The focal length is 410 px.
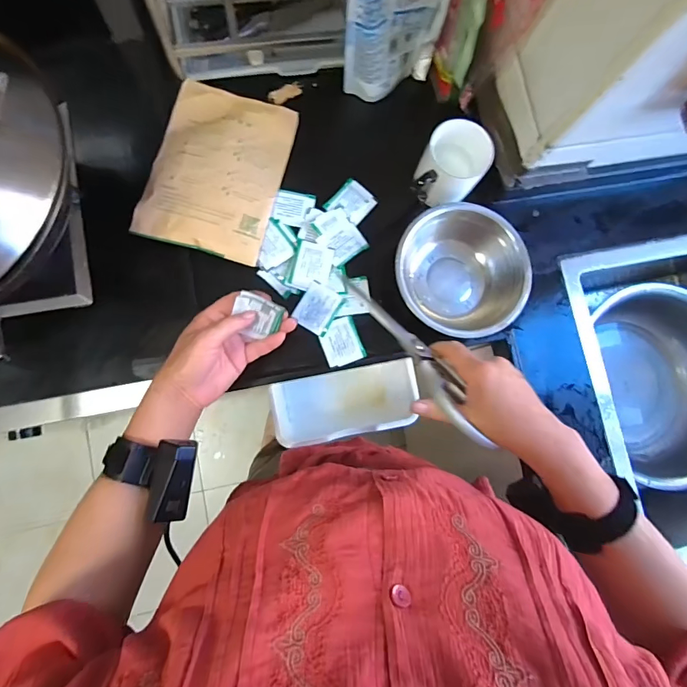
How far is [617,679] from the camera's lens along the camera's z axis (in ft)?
0.71

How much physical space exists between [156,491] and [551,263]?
1.923 ft

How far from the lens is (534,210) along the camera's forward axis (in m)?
0.60

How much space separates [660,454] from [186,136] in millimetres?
965

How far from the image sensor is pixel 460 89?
560mm

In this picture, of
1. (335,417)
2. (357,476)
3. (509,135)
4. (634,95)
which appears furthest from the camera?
(335,417)

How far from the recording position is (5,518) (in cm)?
118.4

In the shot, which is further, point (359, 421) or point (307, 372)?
point (359, 421)

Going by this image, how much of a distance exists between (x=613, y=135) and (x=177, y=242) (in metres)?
0.55

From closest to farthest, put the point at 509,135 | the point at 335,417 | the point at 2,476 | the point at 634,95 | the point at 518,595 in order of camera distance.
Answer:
1. the point at 518,595
2. the point at 634,95
3. the point at 509,135
4. the point at 335,417
5. the point at 2,476

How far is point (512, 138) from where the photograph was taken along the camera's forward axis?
0.55m

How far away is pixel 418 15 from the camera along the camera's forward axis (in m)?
0.50

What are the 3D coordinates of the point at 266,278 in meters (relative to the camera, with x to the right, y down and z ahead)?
(-0.100, -0.084, 0.538)

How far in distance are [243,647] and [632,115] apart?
618 millimetres

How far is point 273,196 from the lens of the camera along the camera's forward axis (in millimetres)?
546

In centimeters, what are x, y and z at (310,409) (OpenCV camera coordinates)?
(-5.3, 10.6, 66.5)

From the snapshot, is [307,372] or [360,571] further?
[307,372]

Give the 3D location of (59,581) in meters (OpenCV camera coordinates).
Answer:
(-0.228, 0.191, 0.332)

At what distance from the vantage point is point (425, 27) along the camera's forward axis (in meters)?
0.53

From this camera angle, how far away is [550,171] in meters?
0.56

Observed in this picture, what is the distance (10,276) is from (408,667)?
430 millimetres

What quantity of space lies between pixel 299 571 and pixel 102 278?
0.44m

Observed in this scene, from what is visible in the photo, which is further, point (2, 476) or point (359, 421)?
point (2, 476)
